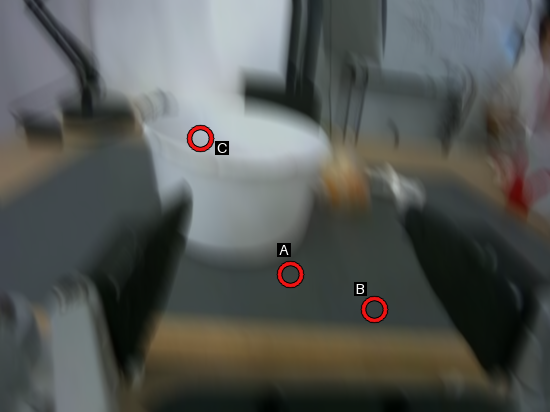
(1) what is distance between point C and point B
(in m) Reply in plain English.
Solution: Just about 0.301m.
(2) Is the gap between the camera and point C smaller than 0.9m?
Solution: yep
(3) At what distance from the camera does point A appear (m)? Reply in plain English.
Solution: 0.302m, roughly.
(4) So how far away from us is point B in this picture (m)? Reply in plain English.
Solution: Approximately 0.279m.
